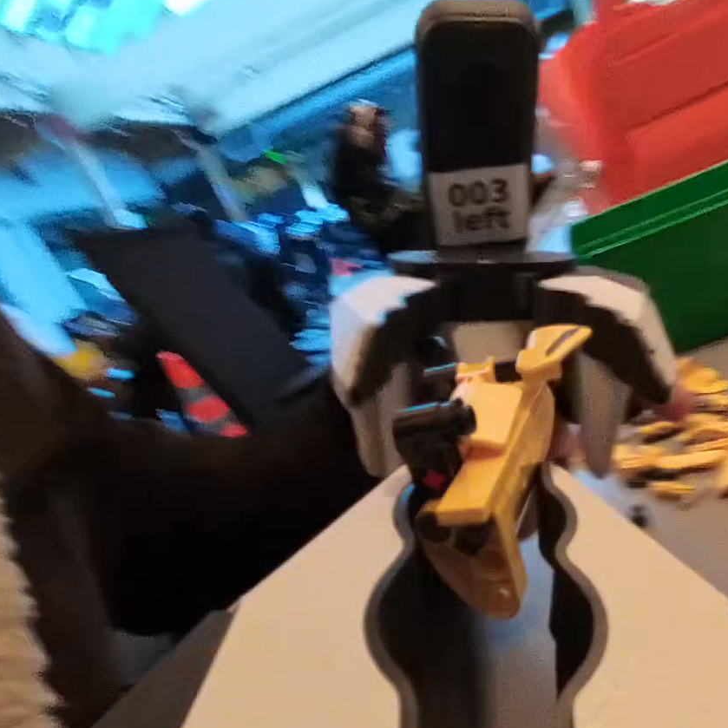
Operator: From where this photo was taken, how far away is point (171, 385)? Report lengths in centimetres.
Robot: About 330.7 centimetres.
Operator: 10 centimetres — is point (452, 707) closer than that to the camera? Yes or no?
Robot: no
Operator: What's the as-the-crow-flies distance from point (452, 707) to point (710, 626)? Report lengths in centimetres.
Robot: Just about 21.2 centimetres.
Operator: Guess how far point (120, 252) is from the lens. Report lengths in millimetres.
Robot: Depth: 1257 millimetres.
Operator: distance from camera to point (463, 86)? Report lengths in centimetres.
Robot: The camera is 28.4 centimetres from point (463, 86).
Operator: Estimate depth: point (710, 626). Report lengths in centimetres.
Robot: Its depth is about 7.9 centimetres.
